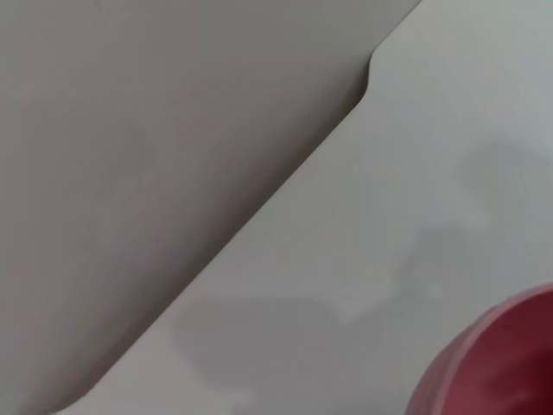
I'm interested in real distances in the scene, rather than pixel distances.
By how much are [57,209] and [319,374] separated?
17.9 cm

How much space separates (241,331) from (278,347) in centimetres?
2.7

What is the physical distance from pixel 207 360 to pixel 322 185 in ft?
0.493

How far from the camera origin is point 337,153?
0.407m

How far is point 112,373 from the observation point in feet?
1.143

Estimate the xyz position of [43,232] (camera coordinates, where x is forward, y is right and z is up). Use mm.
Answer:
(281, -120, -12)

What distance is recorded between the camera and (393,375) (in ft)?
1.027

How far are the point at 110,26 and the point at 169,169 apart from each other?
10.5 centimetres

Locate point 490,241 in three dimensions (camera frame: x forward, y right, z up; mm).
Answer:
(346, 143, -21)

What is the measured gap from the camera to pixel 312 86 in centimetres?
41.1

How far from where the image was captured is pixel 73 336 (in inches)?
13.62

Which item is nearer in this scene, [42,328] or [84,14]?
[84,14]

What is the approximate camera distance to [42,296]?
30.6 centimetres

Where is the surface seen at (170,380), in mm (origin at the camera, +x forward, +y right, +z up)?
(337, -64, -109)

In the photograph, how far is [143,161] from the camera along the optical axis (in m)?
0.311

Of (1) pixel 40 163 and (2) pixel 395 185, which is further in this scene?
(2) pixel 395 185

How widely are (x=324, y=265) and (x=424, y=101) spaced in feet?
0.529

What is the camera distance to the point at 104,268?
1.098 ft

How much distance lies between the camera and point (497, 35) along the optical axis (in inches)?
17.34

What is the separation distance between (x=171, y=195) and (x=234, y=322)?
9.4 cm
